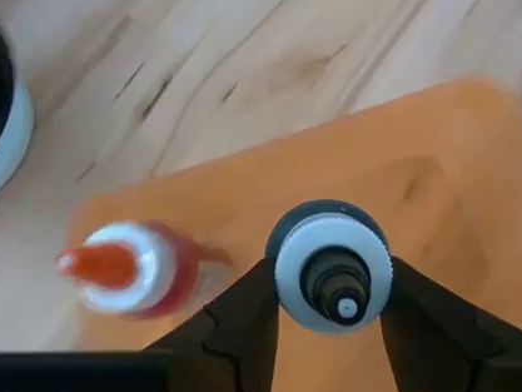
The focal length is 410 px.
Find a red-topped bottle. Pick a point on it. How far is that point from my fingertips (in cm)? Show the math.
Where the fingertips would meet: at (333, 279), depth ~ 11.0 cm
Red-topped bottle: at (124, 269), depth ~ 11.9 cm
Forward = object depth - fingertip depth = 11.9 - 11.0 = 0.9 cm
Right of the fingertips ~ -6.0 cm
Down from the fingertips ~ -0.1 cm
Straight-line distance = sqrt(forward**2 + right**2 + down**2) = sqrt(0.9**2 + (-6.0)**2 + (-0.1)**2) = 6.1 cm
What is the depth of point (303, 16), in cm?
25.0
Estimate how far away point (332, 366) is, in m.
0.21
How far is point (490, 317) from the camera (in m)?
0.07
